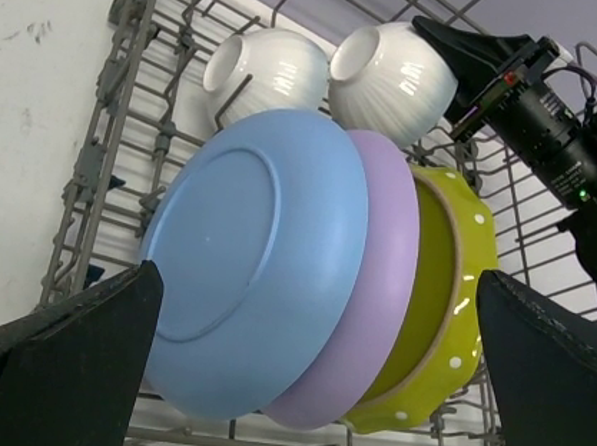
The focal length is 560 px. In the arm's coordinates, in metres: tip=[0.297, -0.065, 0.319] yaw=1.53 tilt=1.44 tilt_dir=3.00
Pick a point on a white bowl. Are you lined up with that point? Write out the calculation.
White bowl: pixel (392, 87)
Going straight down, the gripper lands at: (29, 424)
Offset right in the picture ≈ 0.150 m
Offset up in the picture ≈ 0.241 m
Picture right, in the arm's axes = (cos(yaw), sin(yaw)) = (cos(1.53), sin(1.53)) = (0.041, 0.999)
Picture up, in the arm's axes = (-sin(yaw), cos(yaw)) = (-0.999, 0.041)
Move = offset right × picture right + offset up × picture up = 0.150 × (0.041, 0.999) + 0.241 × (-0.999, 0.041) = (-0.235, 0.160) m
Goal = tip + move = (0.297, -0.065) + (-0.235, 0.160) = (0.062, 0.095) m
Length of the move = √((-0.235)² + 0.160²) = 0.284 m
Lined up (within 0.02 m)? 0.284 ≥ 0.02, so no
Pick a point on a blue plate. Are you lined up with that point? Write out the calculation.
Blue plate: pixel (256, 239)
Going straight down, the gripper lands at: (29, 424)
Offset right in the picture ≈ 0.050 m
Offset up in the picture ≈ 0.078 m
Picture right, in the arm's axes = (cos(yaw), sin(yaw)) = (cos(1.53), sin(1.53)) = (0.041, 0.999)
Picture up, in the arm's axes = (-sin(yaw), cos(yaw)) = (-0.999, 0.041)
Move = offset right × picture right + offset up × picture up = 0.050 × (0.041, 0.999) + 0.078 × (-0.999, 0.041) = (-0.076, 0.053) m
Goal = tip + move = (0.297, -0.065) + (-0.076, 0.053) = (0.221, -0.012) m
Length of the move = √((-0.076)² + 0.053²) = 0.093 m
Lined up (within 0.02 m)? 0.093 ≥ 0.02, so no
